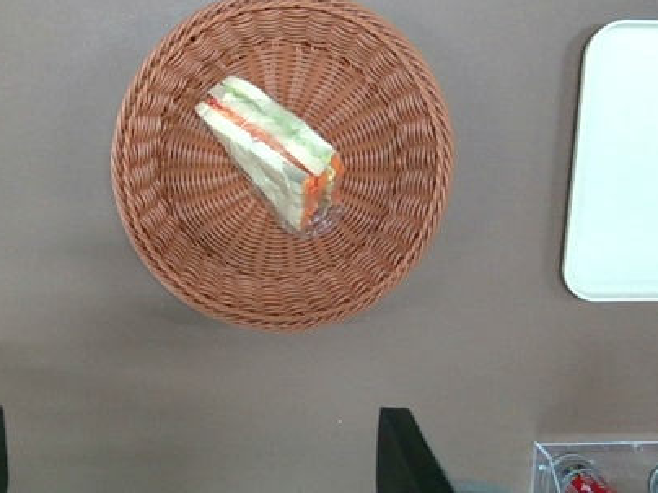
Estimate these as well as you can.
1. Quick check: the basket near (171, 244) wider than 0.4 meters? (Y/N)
N
